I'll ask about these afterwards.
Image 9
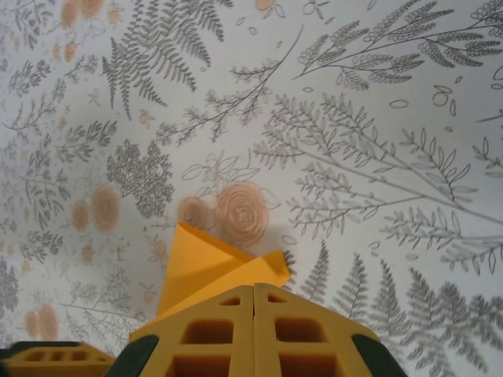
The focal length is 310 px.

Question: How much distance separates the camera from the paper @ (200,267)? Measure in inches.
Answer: 8.1

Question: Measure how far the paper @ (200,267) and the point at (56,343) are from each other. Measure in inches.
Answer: 4.1

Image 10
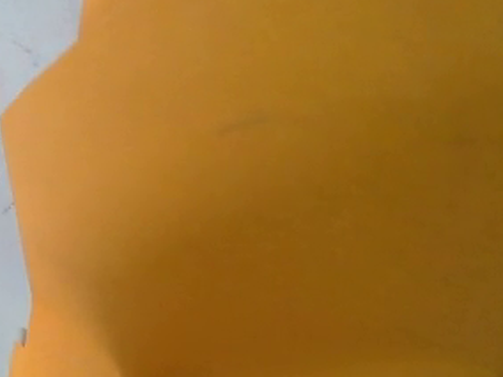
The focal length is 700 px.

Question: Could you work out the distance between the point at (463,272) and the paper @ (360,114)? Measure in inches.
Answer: 0.6

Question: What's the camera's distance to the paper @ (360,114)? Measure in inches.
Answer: 2.5

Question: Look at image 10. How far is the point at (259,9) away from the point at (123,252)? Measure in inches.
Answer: 1.3

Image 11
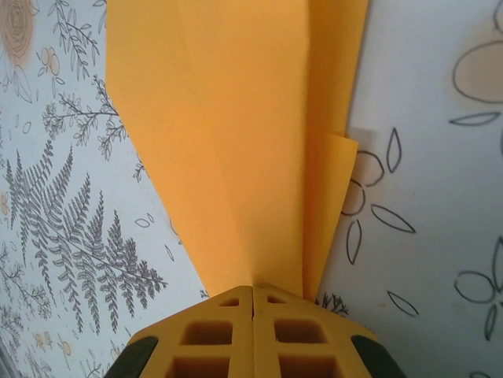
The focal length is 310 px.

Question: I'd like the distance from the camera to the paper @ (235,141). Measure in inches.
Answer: 3.4

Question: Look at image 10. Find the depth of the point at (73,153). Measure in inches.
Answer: 3.3

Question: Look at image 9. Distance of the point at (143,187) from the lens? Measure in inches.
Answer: 9.6

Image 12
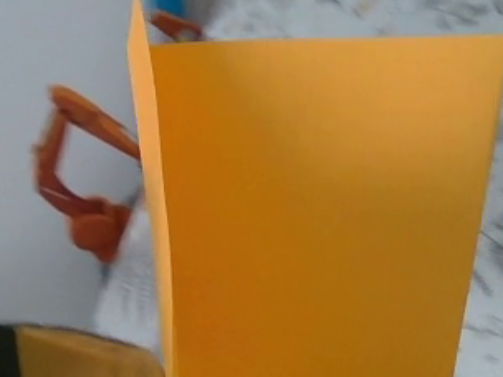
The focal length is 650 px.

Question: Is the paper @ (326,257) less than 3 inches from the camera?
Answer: Nope

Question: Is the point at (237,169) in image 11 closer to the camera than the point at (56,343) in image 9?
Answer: Yep

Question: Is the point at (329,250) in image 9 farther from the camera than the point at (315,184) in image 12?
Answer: Yep

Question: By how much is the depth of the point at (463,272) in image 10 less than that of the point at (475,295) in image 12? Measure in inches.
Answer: 9.7

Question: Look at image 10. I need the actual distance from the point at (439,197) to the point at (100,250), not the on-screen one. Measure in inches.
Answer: 1.6

